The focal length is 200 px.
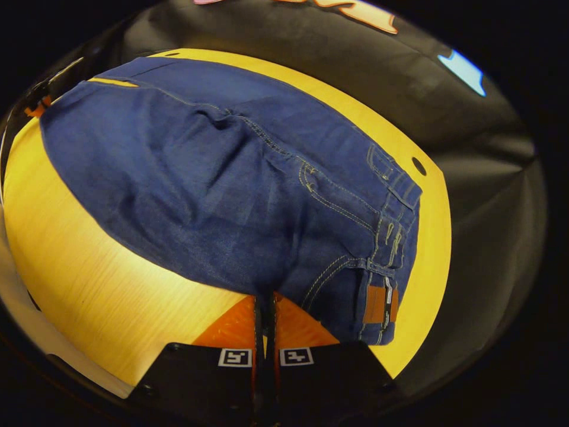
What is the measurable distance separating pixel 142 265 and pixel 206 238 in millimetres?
61

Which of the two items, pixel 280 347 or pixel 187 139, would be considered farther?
pixel 187 139

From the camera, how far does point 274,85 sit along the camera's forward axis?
0.259 meters

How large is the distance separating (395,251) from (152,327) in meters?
0.251

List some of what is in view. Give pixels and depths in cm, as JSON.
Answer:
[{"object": "waist", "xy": [388, 237], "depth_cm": 18.9}]

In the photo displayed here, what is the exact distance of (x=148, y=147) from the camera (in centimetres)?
14.1

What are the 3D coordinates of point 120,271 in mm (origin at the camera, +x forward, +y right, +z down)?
(104, -132, 54)

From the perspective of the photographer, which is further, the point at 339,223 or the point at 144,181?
the point at 339,223

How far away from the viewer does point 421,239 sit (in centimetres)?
26.7

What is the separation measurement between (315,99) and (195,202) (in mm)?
283

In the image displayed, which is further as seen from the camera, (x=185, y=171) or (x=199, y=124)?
(x=199, y=124)

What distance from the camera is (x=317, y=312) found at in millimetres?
137

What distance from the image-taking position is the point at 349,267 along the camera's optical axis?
16.1 centimetres

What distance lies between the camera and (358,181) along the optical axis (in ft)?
0.706

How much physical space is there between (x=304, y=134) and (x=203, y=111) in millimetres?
127

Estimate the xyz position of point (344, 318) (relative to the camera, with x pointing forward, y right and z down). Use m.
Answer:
(0.139, 0.056, 0.103)

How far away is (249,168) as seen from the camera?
169 mm

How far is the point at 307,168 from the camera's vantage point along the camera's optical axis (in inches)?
7.43
